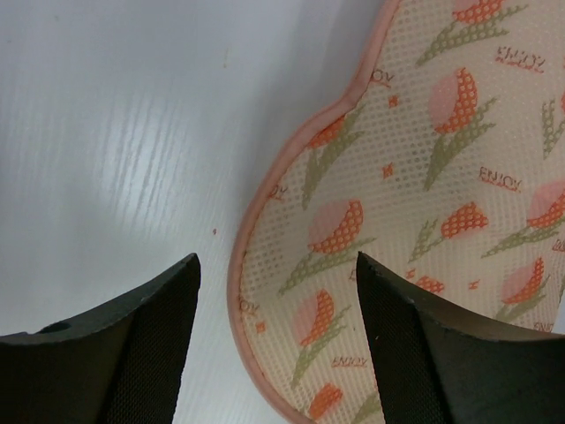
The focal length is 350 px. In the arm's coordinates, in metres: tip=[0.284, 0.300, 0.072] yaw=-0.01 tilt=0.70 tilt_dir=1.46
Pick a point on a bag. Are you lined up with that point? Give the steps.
Bag: at (424, 195)
Where the gripper would land, going straight down: (273, 250)
Error right in the picture ~ 0.069 m
Error up in the picture ~ 0.027 m
Picture right, in the arm's axes = (cos(yaw), sin(yaw)) = (cos(-0.01), sin(-0.01)) = (1.000, -0.010)
Picture up, in the arm's axes = (-sin(yaw), cos(yaw)) = (0.010, 1.000)
Move = error right * picture right + error up * picture up = 0.069 * (1.000, -0.010) + 0.027 * (0.010, 1.000) = (0.069, 0.026) m
Goal = tip + move = (0.284, 0.300) + (0.069, 0.026) = (0.353, 0.326) m
Length of the move = sqrt(0.069**2 + 0.026**2) = 0.074 m
Lined up (within 0.02 m)? 0.074 >= 0.02, so no
